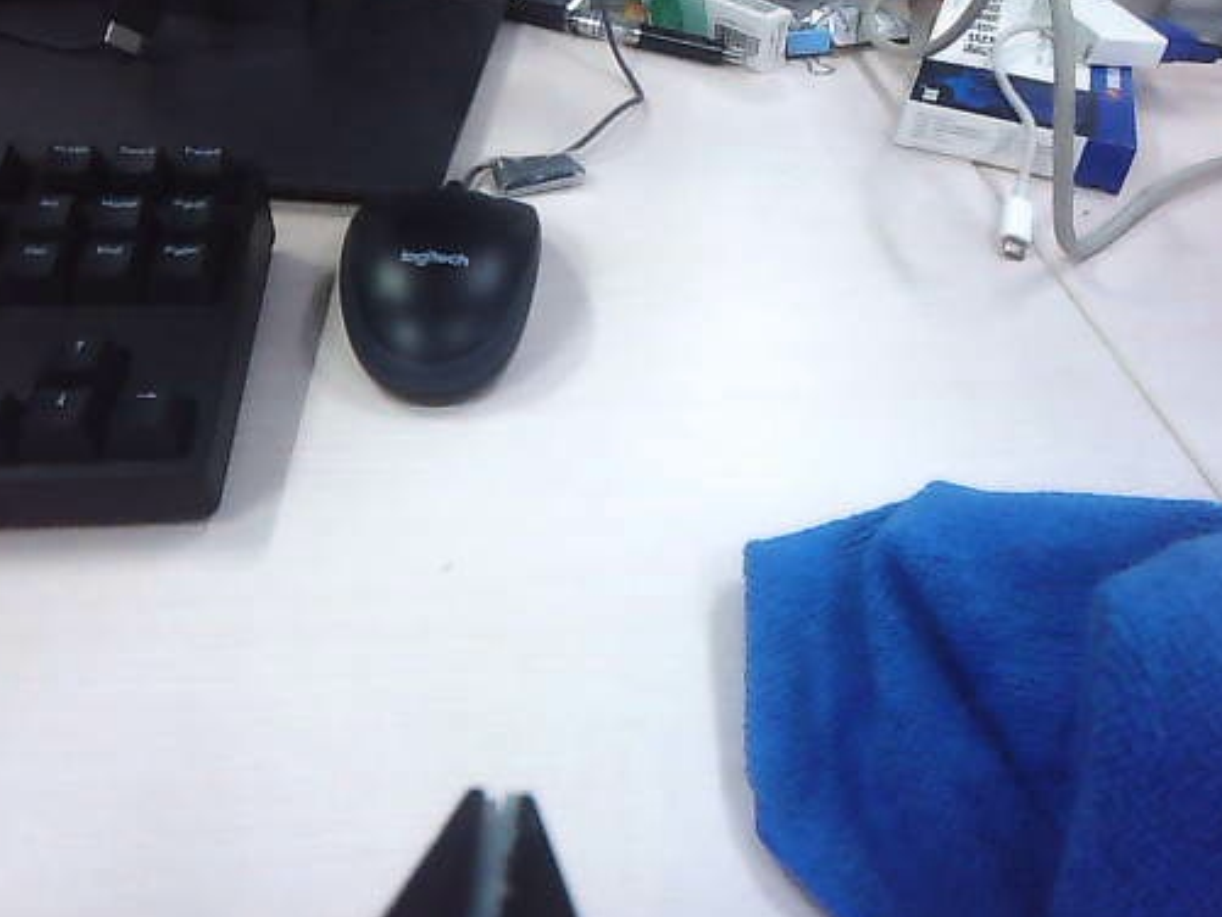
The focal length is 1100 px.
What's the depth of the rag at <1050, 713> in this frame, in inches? 8.8
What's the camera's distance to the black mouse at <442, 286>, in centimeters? 32.3
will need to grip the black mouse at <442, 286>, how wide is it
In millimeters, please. 57
